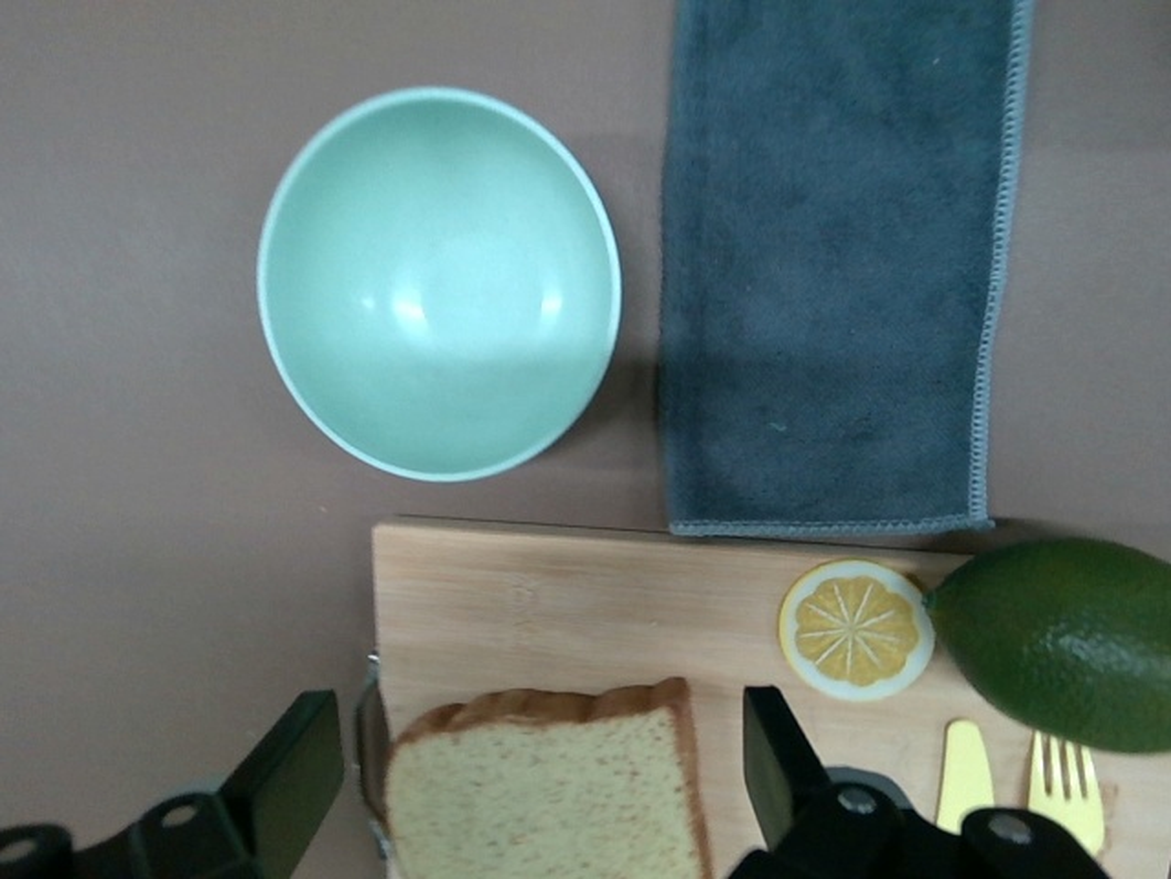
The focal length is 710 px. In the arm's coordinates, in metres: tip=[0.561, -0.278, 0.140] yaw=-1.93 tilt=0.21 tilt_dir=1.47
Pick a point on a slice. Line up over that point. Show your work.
Slice: at (515, 782)
Going straight down, the gripper lands at: (626, 530)
Gap right in the picture ≈ -0.046 m
Gap up in the picture ≈ -0.109 m
Picture right, in the arm's axes = (cos(yaw), sin(yaw)) = (cos(-1.93), sin(-1.93)) = (-0.352, -0.936)
Picture up, in the arm's axes = (-sin(yaw), cos(yaw)) = (0.936, -0.352)
Move = gap right × picture right + gap up × picture up = -0.046 × (-0.352, -0.936) + (-0.109) × (0.936, -0.352) = (-0.086, 0.081) m
New position = tip + move = (0.561, -0.278) + (-0.086, 0.081) = (0.475, -0.197) m
Length of the move = √((-0.086)² + 0.081²) = 0.118 m
Lined up before moving (within 0.02 m)? 0.118 ≥ 0.02, so no
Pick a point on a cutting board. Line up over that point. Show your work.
Cutting board: at (485, 608)
Going straight down, the gripper lands at: (626, 530)
Gap right in the picture ≈ -0.062 m
Gap up in the picture ≈ -0.037 m
Picture right, in the arm's axes = (cos(yaw), sin(yaw)) = (cos(-1.93), sin(-1.93)) = (-0.352, -0.936)
Picture up, in the arm's axes = (-sin(yaw), cos(yaw)) = (0.936, -0.352)
Move = gap right × picture right + gap up × picture up = -0.062 × (-0.352, -0.936) + (-0.037) × (0.936, -0.352) = (-0.013, 0.071) m
New position = tip + move = (0.561, -0.278) + (-0.013, 0.071) = (0.548, -0.207) m
Length of the move = √((-0.013)² + 0.071²) = 0.072 m
Lined up before moving (within 0.02 m)? 0.072 ≥ 0.02, so no
